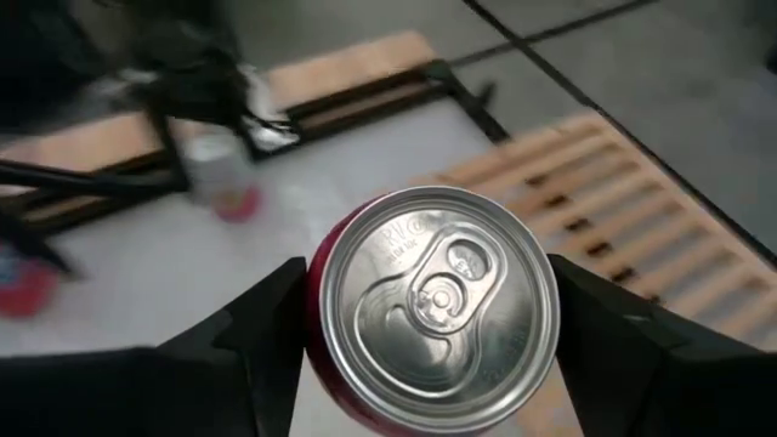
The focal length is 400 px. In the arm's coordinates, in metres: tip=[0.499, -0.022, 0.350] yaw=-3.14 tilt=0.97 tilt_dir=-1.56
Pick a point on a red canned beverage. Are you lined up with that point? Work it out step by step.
Red canned beverage: at (432, 302)
Going straight down, the gripper lands at: (426, 285)
Offset right in the image ≈ 0.000 m
Offset up in the image ≈ -0.011 m
Image right, in the arm's axes = (cos(yaw), sin(yaw)) = (cos(-3.14), sin(-3.14)) = (-1.000, -0.002)
Image up, in the arm's axes = (-sin(yaw), cos(yaw)) = (0.002, -1.000)
Move = offset right × image right + offset up × image up = 0.000 × (-1.000, -0.002) + (-0.011) × (0.002, -1.000) = (0.000, 0.011) m
Target = tip + move = (0.499, -0.022) + (0.000, 0.011) = (0.499, -0.011) m
Distance to move = √(0.000² + 0.011²) = 0.011 m
Lined up (within 0.02 m)? 0.011 < 0.02, so yes
